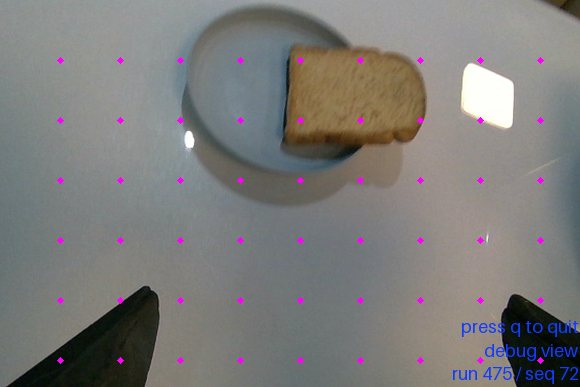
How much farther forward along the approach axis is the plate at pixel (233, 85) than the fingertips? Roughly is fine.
35 cm

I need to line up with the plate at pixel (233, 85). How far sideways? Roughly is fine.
6 cm to the left

